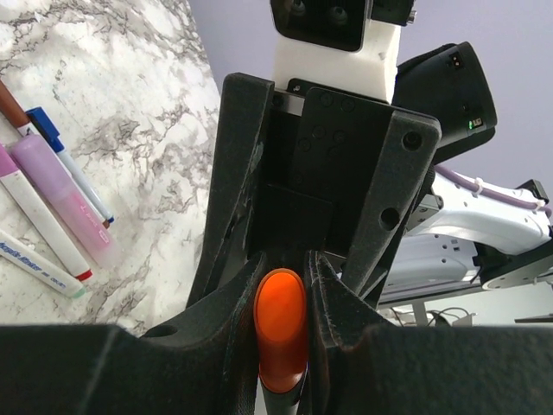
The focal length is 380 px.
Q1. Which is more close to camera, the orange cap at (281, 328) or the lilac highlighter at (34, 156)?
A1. the orange cap

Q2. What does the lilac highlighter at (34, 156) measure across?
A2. about 0.022 meters

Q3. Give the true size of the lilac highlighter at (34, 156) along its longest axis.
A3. about 0.127 meters

